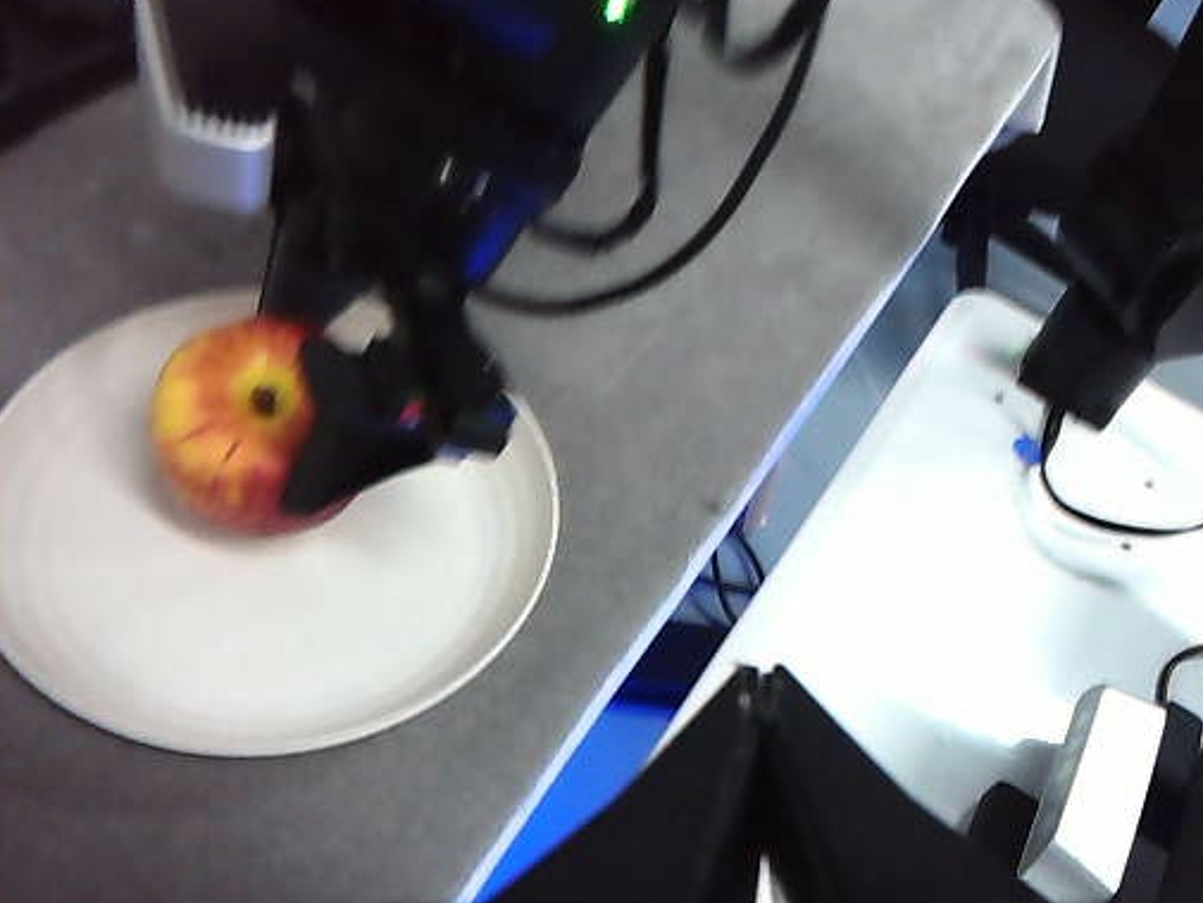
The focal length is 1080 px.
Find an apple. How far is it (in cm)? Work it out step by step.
Location: (232, 408)
Edges: (222, 328), (259, 532)
Size in the image = √((259 - 222)² + (532 - 328)²) = 207 px
Physical size ≈ 7.4 cm
Distance = focal length × physical size / size in the image = 1080 × 7.4 / 207 = 38.6 cm
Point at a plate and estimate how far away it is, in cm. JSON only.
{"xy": [189, 637], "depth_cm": 37.6}
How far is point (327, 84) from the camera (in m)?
0.27
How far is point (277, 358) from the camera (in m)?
0.38
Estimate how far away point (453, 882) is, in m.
0.36
